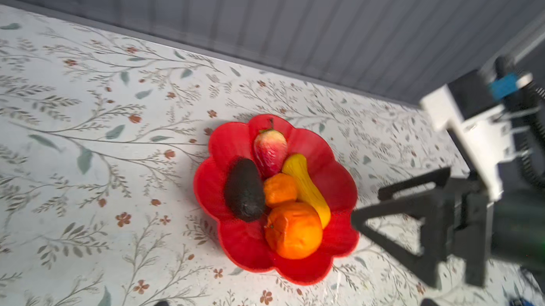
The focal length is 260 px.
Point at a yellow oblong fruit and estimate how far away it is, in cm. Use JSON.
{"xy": [294, 167], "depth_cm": 41.2}
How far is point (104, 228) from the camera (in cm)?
30.1
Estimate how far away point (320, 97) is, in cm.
62.0
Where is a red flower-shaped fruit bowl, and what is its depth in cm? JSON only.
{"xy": [242, 241], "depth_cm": 33.2}
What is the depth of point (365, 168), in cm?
55.6
